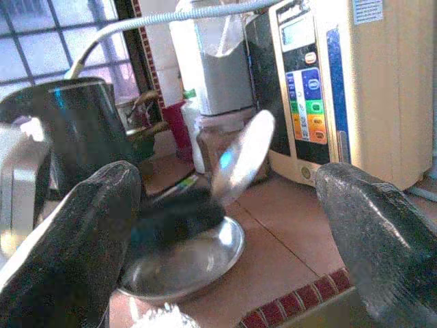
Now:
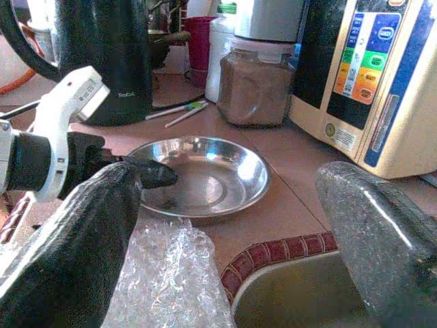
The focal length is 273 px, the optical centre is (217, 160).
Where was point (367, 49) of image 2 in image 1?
[306, 99]
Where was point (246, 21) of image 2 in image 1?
[204, 102]
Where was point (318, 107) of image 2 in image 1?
[289, 155]
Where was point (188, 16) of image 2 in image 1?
[166, 105]
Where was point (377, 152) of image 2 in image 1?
hidden
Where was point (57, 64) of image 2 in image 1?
[56, 187]
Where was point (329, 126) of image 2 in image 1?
[304, 170]
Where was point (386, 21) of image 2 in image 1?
[309, 75]
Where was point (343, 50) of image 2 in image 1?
[289, 103]
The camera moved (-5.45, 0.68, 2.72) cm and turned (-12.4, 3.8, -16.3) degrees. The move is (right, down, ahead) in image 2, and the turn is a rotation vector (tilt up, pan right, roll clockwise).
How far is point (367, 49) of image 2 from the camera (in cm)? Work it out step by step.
In image 1: (306, 99)
Lens distortion: small
Corrected for the turn = (306, 99) rotated by (12.4, -3.8, 16.3) degrees = (314, 63)
Disparity in x = 314 - 367 = -53 px
Pixels from centre = 314 - 217 = 97 px
Depth = (focal length * move right - pixels from centre * move ahead) / disparity = (273 * (-5.45) - 97 * 2.72) / (-53) = (-1487.85 - 263.84) / (-53) = -1751.69 / (-53) = 33.1 cm
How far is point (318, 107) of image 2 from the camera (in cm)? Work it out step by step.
In image 1: (289, 155)
Lens distortion: small
Corrected for the turn = (289, 155) rotated by (12.4, -3.8, 16.3) degrees = (278, 114)
Disparity in x = 278 - 318 = -40 px
Pixels from centre = 278 - 217 = 61 px
Depth = (focal length * move right - pixels from centre * move ahead) / disparity = (273 * (-5.45) - 61 * 2.72) / (-40) = (-1487.85 - 165.92) / (-40) = -1653.77 / (-40) = 41.3 cm
